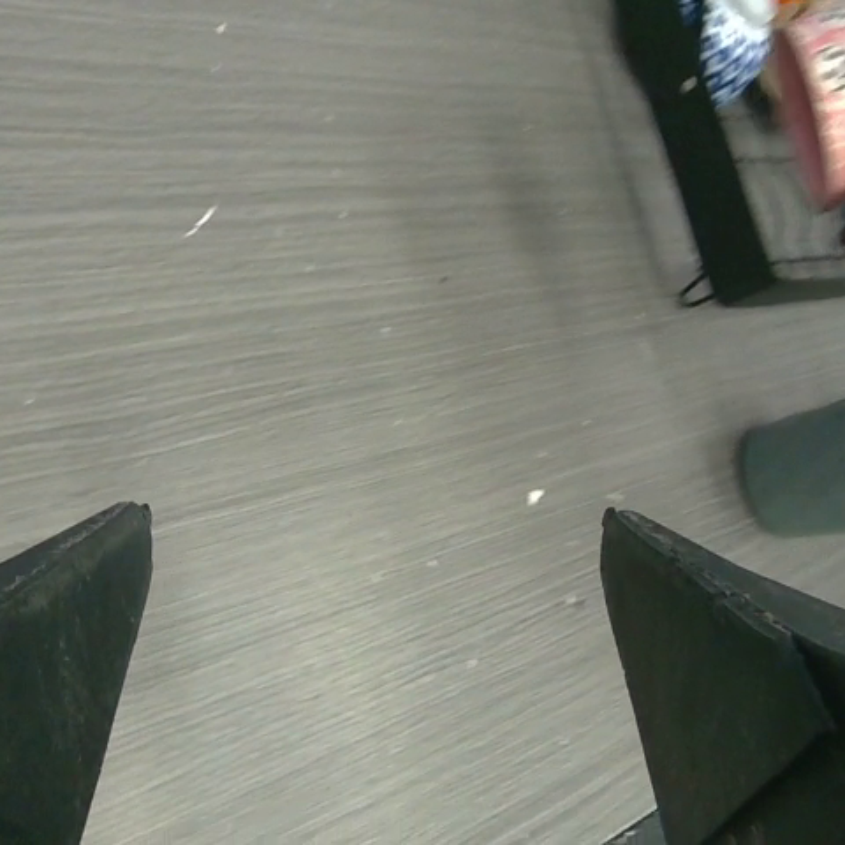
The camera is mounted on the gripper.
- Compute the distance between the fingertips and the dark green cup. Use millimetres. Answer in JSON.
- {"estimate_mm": 432}
